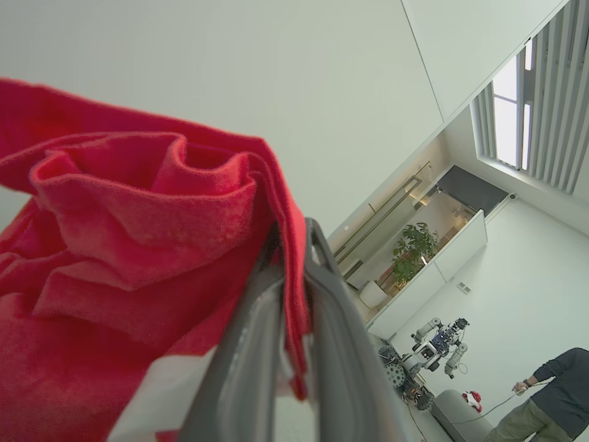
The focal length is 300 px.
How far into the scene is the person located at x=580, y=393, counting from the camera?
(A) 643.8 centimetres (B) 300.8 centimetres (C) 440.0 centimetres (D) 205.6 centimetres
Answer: (D)
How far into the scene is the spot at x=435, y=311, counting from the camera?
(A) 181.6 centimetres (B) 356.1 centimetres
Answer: (B)
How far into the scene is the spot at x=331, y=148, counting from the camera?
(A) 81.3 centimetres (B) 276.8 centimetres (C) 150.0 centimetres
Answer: (A)
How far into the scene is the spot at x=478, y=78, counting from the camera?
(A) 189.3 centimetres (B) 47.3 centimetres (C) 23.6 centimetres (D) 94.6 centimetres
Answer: (D)
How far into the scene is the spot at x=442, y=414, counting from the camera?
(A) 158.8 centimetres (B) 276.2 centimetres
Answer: (B)
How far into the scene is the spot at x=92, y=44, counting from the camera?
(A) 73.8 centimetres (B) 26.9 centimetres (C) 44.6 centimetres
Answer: (C)
